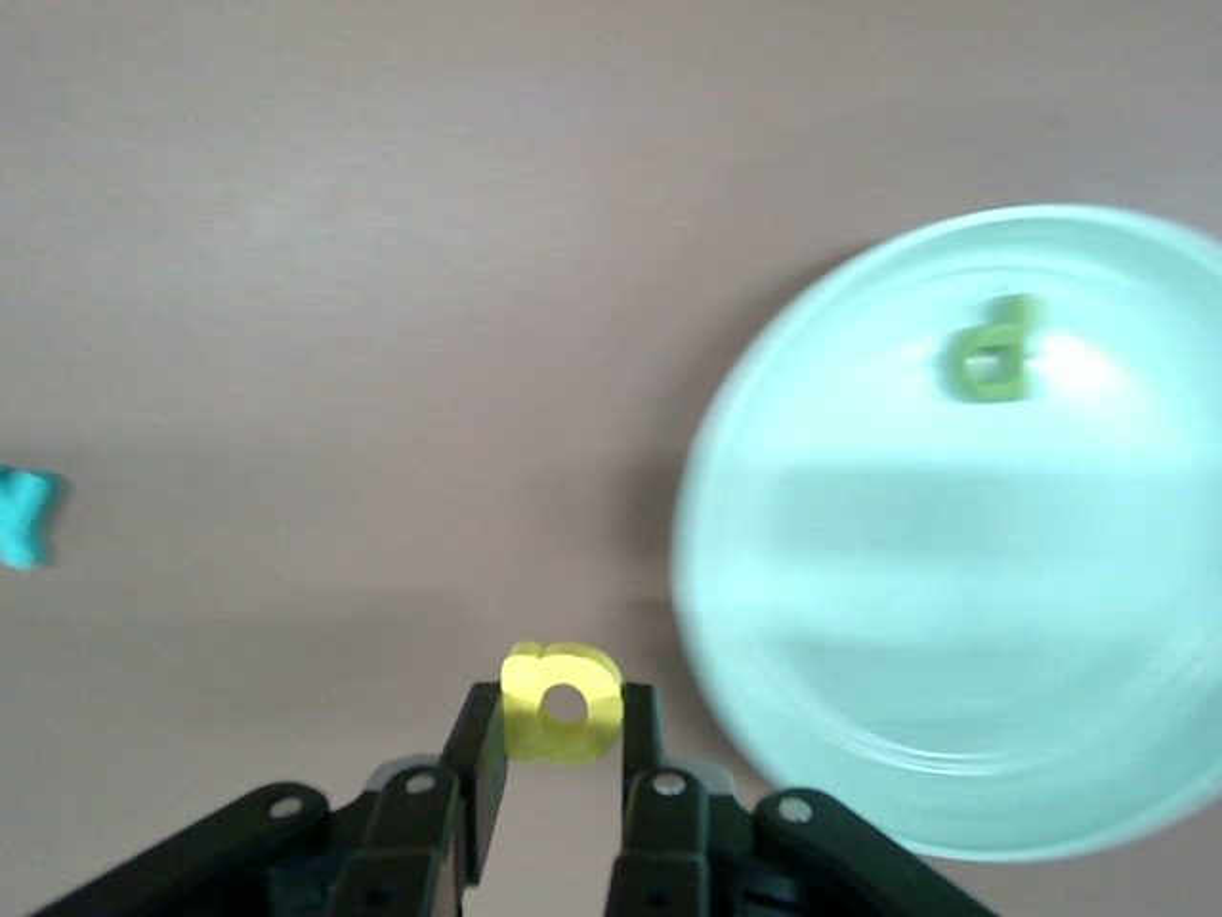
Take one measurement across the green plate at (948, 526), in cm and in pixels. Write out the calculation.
Actual size ≈ 19.6 cm
Edge pixels: (948, 222), (948, 854)
Apparent size = 854 - 222 = 632 px
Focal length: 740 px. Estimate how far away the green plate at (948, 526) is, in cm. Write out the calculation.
Distance from the camera = focal length × actual size / apparent size = 740 × 19.6 / 632 = 22.9 cm
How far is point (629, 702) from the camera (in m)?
0.148
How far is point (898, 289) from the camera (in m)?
0.219
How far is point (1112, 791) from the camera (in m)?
0.238
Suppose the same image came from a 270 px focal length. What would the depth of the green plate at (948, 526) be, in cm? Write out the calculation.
Distance from the camera = focal length × actual size / apparent size = 270 × 19.6 / 632 = 8.4 cm
